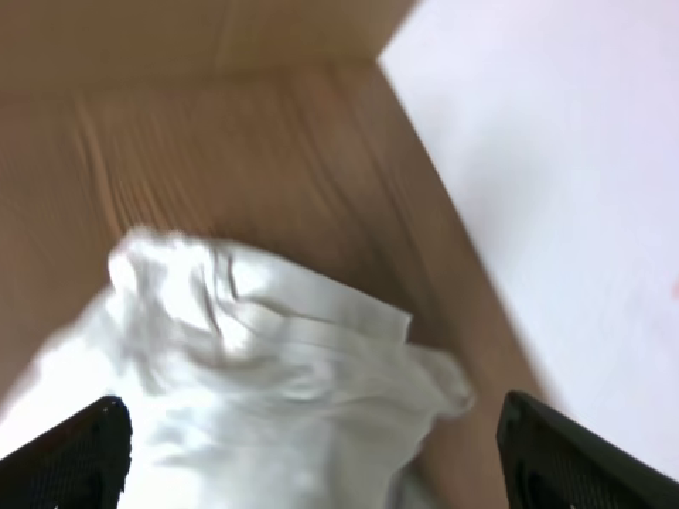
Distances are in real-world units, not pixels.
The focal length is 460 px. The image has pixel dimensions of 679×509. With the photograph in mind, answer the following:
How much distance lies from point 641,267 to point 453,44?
0.891 ft

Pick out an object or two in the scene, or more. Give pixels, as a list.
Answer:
- white garment [259,340]

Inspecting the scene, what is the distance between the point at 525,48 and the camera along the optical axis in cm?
41.6

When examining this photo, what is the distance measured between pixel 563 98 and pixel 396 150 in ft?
0.582

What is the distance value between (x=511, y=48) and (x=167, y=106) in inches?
12.67

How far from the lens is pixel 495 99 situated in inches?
17.85

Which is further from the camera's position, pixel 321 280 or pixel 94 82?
pixel 94 82

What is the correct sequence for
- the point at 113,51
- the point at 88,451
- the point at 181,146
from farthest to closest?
the point at 181,146
the point at 113,51
the point at 88,451

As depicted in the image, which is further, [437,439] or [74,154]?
[437,439]

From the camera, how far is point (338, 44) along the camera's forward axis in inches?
19.65

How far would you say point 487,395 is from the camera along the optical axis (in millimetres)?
466

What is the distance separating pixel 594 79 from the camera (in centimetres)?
37.9

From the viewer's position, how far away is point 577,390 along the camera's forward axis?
48.3cm

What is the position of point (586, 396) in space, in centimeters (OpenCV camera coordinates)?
(24.5, 14.2, 47.6)

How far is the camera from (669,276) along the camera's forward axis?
1.247 ft

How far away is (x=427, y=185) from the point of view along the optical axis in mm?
528

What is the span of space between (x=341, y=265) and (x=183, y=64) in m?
0.238

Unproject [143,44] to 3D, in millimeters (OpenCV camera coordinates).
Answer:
(-163, -174, 368)
